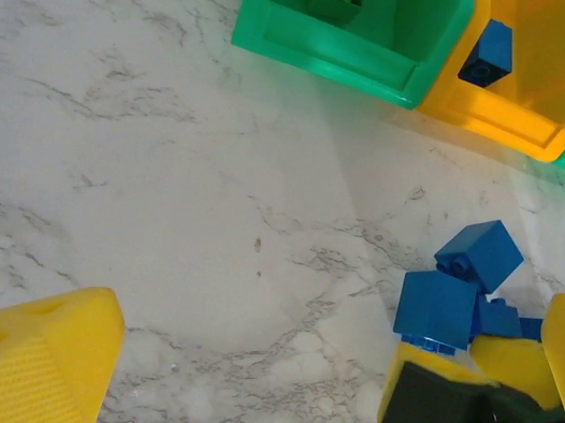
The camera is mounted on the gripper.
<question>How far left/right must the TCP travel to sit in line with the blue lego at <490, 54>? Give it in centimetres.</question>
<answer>Right by 11.0 centimetres</answer>
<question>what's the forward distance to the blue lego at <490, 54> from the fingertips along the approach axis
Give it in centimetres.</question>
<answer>23.7 centimetres</answer>
